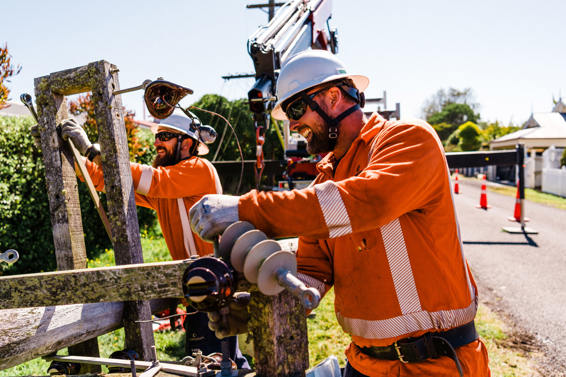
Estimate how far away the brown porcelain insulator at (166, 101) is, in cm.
253.9
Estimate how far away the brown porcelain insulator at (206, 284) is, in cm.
126.0
